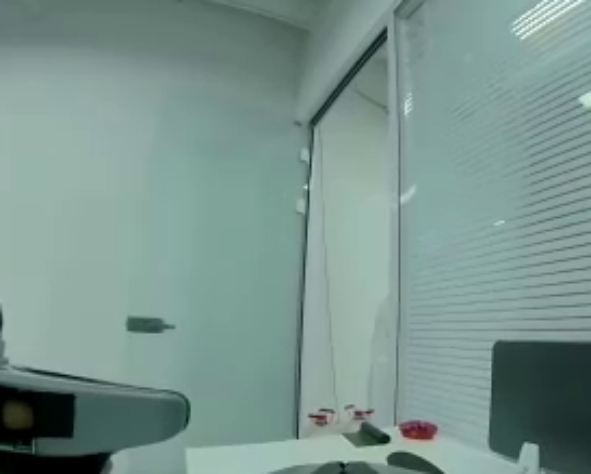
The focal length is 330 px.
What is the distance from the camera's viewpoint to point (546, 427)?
0.412 meters

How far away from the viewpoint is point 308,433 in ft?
5.709

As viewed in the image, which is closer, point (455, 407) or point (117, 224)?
point (455, 407)

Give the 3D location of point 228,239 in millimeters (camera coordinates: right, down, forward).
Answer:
(-379, 8, 1868)

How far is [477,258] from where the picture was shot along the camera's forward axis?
723 mm

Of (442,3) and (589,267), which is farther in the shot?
(442,3)

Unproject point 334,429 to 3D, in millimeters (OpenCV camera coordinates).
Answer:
(219, 1205, 1810)

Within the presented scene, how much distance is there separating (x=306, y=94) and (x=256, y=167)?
63.7cm

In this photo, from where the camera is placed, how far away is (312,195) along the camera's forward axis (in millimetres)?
2117

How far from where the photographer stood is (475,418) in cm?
60.7

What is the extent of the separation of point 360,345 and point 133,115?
201.6 cm

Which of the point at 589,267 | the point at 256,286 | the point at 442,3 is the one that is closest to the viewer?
the point at 589,267

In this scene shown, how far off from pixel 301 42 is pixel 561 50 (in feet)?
7.135

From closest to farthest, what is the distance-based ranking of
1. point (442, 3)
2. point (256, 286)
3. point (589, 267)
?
point (589, 267) < point (442, 3) < point (256, 286)

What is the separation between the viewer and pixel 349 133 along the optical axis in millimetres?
2175

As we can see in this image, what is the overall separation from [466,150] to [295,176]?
136.3cm

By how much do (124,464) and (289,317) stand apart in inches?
48.03

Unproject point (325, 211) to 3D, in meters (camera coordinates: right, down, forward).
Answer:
(0.193, -0.171, 2.135)

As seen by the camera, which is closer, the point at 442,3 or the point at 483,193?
the point at 483,193

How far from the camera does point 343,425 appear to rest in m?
1.849

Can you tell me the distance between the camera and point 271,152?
6.863 ft

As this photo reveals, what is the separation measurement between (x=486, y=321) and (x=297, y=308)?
4.410ft

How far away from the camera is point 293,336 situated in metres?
1.858
